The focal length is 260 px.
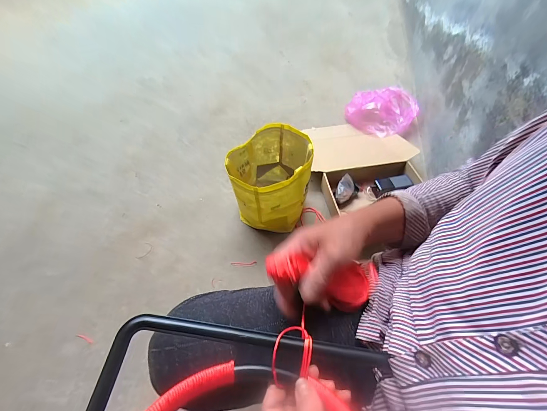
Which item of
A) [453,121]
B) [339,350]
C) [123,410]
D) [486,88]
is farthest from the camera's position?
[453,121]

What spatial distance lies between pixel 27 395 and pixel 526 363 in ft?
3.073

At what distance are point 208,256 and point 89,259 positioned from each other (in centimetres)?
36.3

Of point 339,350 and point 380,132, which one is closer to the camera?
point 339,350

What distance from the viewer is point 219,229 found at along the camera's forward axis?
2.900 feet

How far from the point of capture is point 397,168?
3.062ft

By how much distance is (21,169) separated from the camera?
3.489ft

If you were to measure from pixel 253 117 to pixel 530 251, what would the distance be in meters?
1.100

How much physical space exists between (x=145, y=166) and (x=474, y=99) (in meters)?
1.154

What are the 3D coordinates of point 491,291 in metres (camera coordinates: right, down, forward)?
(0.248, 0.097, 0.295)

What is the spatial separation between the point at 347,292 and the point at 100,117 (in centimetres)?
129.1

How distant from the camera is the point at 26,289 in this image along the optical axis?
0.768 metres

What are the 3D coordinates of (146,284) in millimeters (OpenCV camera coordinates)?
(-380, 236, 777)

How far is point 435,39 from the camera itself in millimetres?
1069

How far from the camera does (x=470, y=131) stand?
755mm

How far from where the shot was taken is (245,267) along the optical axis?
31.94 inches

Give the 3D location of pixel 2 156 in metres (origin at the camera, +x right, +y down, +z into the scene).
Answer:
(-1.150, -0.206, 1.101)

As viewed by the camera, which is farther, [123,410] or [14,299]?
[14,299]

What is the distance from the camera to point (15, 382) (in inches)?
24.61

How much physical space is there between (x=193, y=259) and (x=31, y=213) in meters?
0.671

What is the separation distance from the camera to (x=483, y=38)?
0.757 metres

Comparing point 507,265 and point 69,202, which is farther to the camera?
point 69,202

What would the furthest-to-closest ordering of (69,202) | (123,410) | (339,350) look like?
(69,202)
(123,410)
(339,350)
